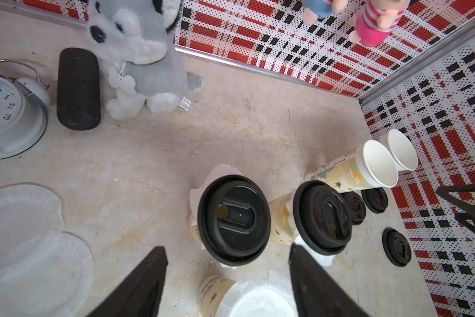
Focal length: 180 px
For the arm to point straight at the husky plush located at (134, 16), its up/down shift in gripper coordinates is 12 centimeters up.
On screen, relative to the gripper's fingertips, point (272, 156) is higher.
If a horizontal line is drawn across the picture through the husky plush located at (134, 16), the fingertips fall below it.
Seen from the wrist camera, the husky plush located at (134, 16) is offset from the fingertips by 12 centimeters to the left.
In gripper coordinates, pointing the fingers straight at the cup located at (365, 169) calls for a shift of 25 centimeters to the right and 9 centimeters down.
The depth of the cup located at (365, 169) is 33 centimeters.
